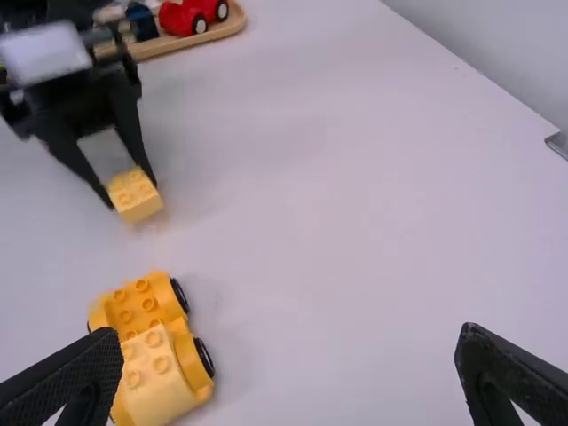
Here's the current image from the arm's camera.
Prompt: With axes x right, y up, z forward, give the vector in millimetres that goes from the camera to the red car.
Response: (-128, 251, 439)

